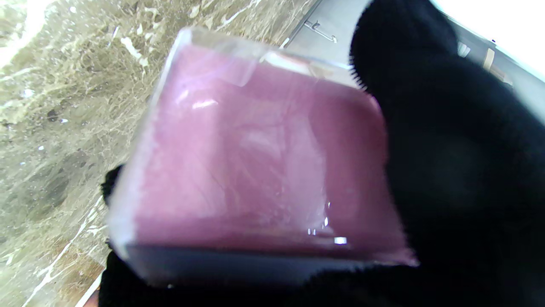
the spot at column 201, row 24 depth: 245 millimeters
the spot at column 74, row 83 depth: 154 millimeters
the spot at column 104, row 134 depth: 211 millimeters
